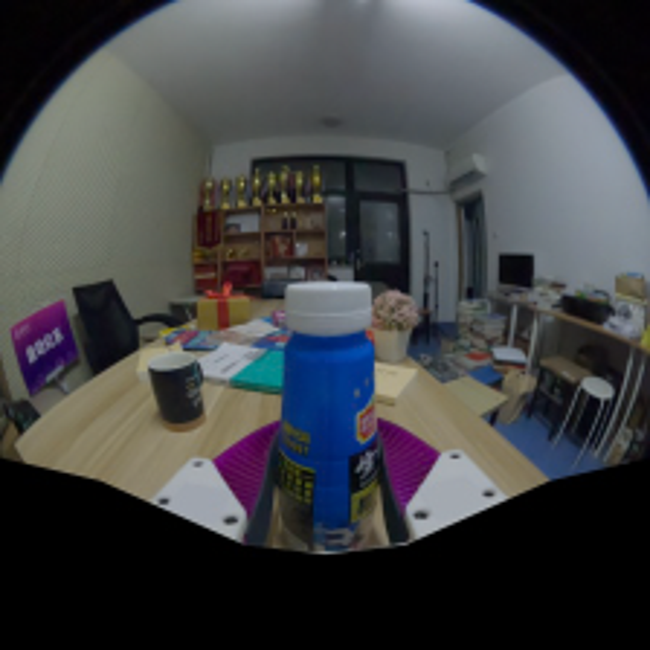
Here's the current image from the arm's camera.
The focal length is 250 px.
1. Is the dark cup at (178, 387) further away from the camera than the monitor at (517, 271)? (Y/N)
N
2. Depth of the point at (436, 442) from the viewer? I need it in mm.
Around 286 mm.
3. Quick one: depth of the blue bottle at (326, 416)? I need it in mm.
That's 93 mm.
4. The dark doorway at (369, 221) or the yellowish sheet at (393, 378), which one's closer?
The yellowish sheet, by the look of it.
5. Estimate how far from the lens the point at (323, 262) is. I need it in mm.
I'd say 3391 mm.
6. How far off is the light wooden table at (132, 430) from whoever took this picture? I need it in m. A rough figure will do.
Roughly 0.27 m.
